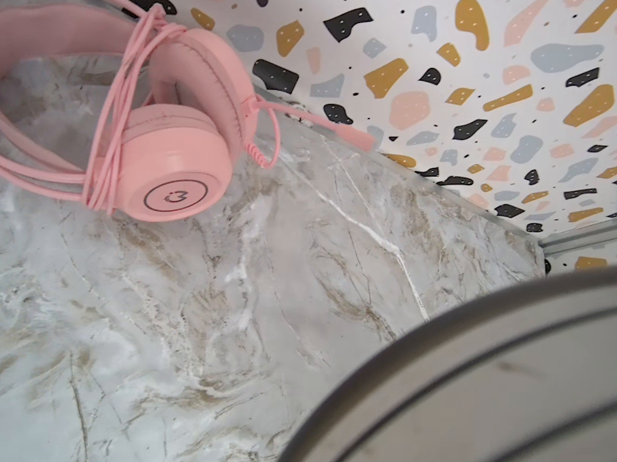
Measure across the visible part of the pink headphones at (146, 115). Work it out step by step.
Physical size ≈ 13.7 cm
Edges: (118, 208), (174, 24)
Apparent size = √((174 - 118)² + (208 - 24)²) = 192 px
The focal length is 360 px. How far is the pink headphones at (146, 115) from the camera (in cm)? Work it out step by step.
Distance from the camera = focal length × physical size / apparent size = 360 × 13.7 / 192 = 25.7 cm
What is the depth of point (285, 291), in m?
0.389
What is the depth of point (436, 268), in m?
0.526
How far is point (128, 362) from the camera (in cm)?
30.0
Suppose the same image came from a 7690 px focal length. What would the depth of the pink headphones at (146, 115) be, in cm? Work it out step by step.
Distance from the camera = focal length × physical size / apparent size = 7690 × 13.7 / 192 = 548.7 cm
